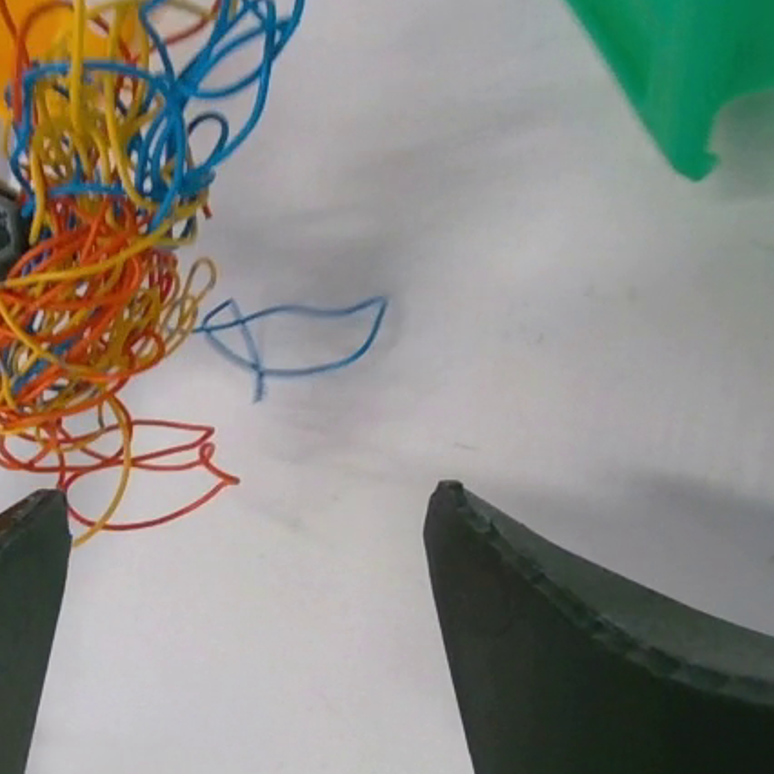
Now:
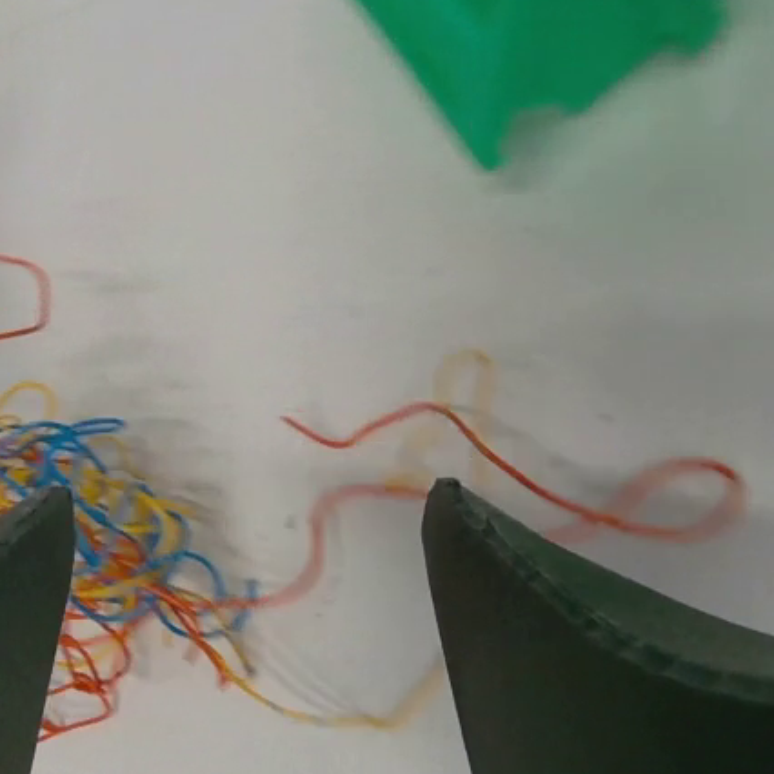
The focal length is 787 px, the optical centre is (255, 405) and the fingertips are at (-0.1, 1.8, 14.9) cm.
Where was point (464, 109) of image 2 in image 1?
[655, 108]
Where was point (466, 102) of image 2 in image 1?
[654, 96]
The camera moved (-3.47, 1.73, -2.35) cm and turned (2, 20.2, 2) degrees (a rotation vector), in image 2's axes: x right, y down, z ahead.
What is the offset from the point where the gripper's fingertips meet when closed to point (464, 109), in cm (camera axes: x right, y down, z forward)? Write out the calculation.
Same point in image 1: (655, 108)
Lens distortion: small
Corrected for the turn = (655, 108) rotated by (-2, -20.2, -2) degrees = (337, 159)
Parallax in x = 337 - 464 = -127 px
Pixels from centre = 337 - 255 = 82 px
Depth = (focal length * move right - pixels from centre * move ahead) / parallax = (787 * (-3.47) - 82 * (-2.35)) / (-127) = (-2730.89 - (-192.7)) / (-127) = -2538.19 / (-127) = 20.0 cm
Right of the camera = (x - centre x) * depth / focal length = (464 - 255) * 20.0 / 787 = 5.3 cm
Down from the camera = (y - centre y) * depth / focal length = (109 - 405) * 20.0 / 787 = -7.5 cm
From the fingertips = (right, down, depth) - fingertips = (5.3, -7.5, 20.0) - (-0.1, 1.8, 14.9) = (5.4, -9.3, 5.1) cm
If I closed now, would that point be between the fingertips? no
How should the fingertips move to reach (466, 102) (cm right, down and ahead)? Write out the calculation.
Same point in image 1: (654, 96)
Lens distortion: small
Corrected for the turn = (654, 96) rotated by (-2, -20.2, -2) degrees = (336, 149)
Parallax in x = 336 - 466 = -130 px
Pixels from centre = 336 - 255 = 81 px
Depth = (focal length * move right - pixels from centre * move ahead) / parallax = (787 * (-3.47) - 81 * (-2.35)) / (-130) = (-2730.89 - (-190.35)) / (-130) = -2540.54 / (-130) = 19.5 cm
Right of the camera = (x - centre x) * depth / focal length = (466 - 255) * 19.5 / 787 = 5.2 cm
Down from the camera = (y - centre y) * depth / focal length = (102 - 405) * 19.5 / 787 = -7.5 cm
From the fingertips = (right, down, depth) - fingertips = (5.2, -7.5, 19.5) - (-0.1, 1.8, 14.9) = (5.3, -9.3, 4.6) cm
If I closed now, would that point be between the fingertips? no
